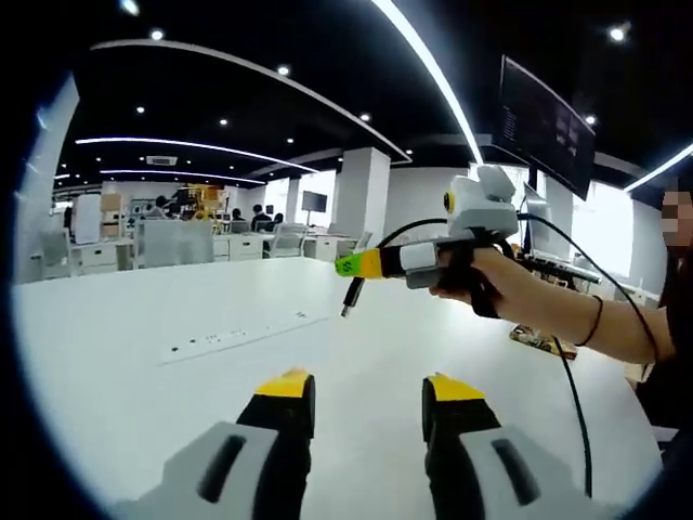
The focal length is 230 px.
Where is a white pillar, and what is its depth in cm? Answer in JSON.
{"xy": [364, 178], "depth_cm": 400.6}
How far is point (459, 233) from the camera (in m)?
0.193
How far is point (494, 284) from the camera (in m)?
0.190
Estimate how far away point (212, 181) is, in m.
5.179
